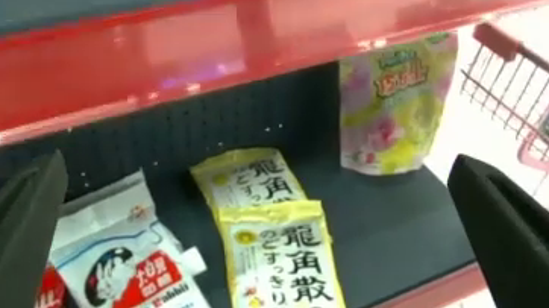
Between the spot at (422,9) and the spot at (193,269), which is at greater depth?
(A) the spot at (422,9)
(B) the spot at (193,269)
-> B
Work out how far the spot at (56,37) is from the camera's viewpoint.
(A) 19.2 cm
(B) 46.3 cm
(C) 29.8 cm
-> A
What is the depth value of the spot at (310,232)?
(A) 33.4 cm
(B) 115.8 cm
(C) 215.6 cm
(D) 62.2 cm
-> D
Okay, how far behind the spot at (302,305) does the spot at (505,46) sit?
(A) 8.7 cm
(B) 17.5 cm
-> A
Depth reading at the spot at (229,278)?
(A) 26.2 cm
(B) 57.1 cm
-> B
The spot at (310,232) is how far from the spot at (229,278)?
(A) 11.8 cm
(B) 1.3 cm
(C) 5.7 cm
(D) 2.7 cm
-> A
